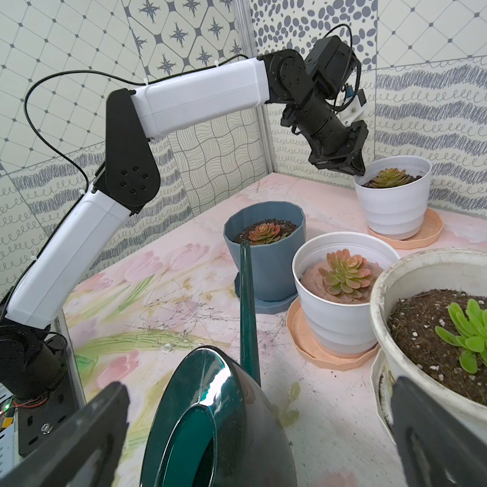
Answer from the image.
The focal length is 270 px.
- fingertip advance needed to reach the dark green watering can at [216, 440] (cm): 5.0
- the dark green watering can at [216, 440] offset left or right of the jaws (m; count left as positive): 0.028
